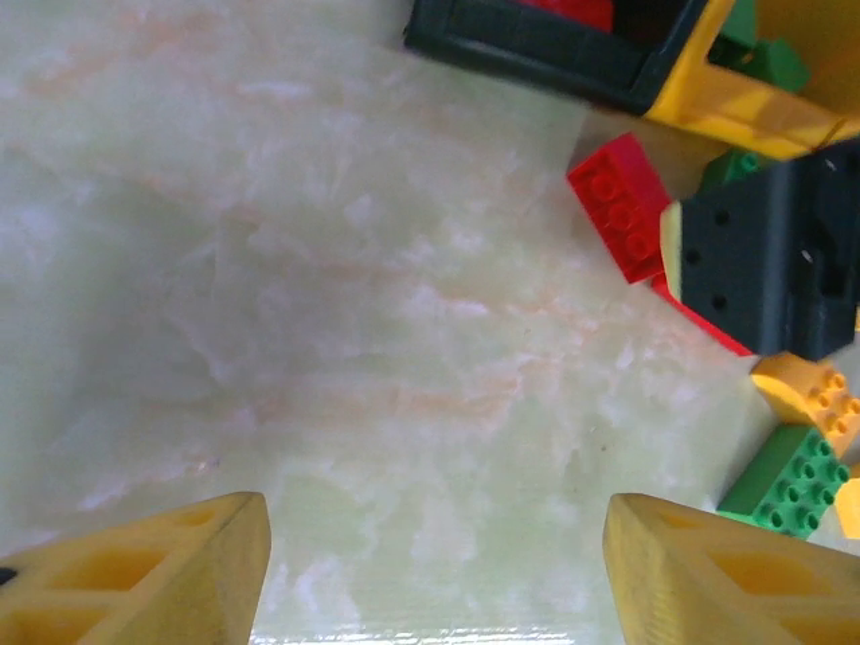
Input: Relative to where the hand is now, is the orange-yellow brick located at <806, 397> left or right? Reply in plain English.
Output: Right, I think.
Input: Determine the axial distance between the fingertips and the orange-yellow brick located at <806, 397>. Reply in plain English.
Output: Around 147 mm forward.
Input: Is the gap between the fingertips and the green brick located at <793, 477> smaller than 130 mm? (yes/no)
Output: no
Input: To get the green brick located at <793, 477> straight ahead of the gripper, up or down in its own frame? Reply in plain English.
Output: Go down.
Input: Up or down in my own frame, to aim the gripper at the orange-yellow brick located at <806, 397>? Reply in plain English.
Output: Move the gripper down.
